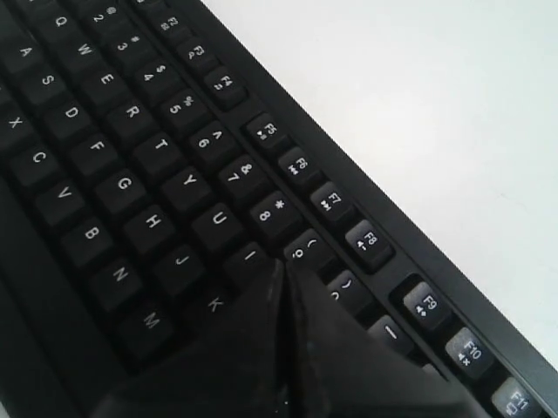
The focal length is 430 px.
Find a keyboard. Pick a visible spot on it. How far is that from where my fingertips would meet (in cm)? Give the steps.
Where the fingertips would meet: pixel (284, 311), depth: about 12.0 cm
Keyboard: pixel (161, 178), depth: about 16.4 cm
Ahead = object depth - fingertip depth = 16.4 - 12.0 = 4.4 cm
Right of the fingertips: about -4.6 cm
Down from the fingertips: about -3.8 cm
Total distance = sqrt(ahead^2 + right^2 + down^2) = sqrt(4.4^2 + (-4.6)^2 + (-3.8)^2) = 7.4 cm
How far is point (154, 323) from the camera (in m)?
0.14
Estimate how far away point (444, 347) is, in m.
0.14
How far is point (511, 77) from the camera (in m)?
0.21
